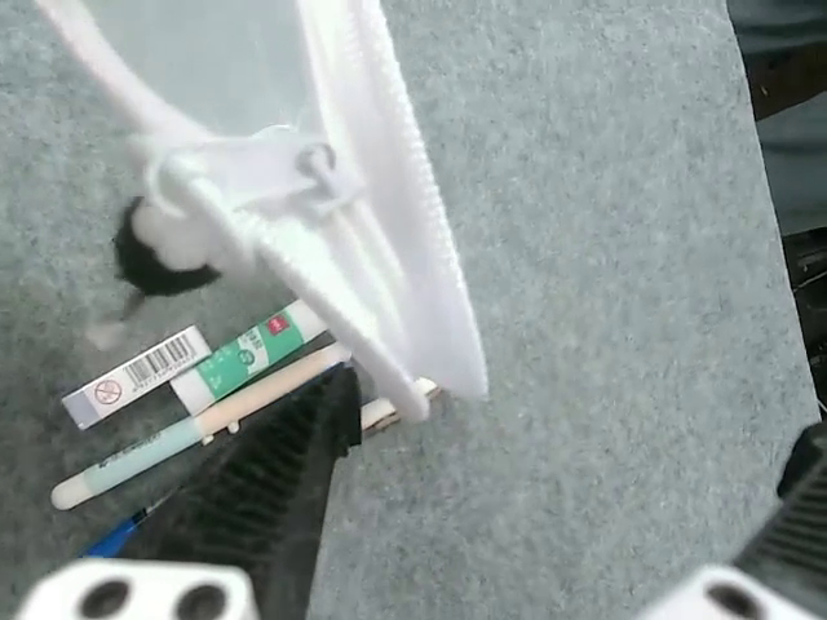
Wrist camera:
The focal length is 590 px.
Range to the black pompom (cm)? Round it. Answer: 26
What is the distance between the camera and the pale pen (cm)? Round it. Answer: 26
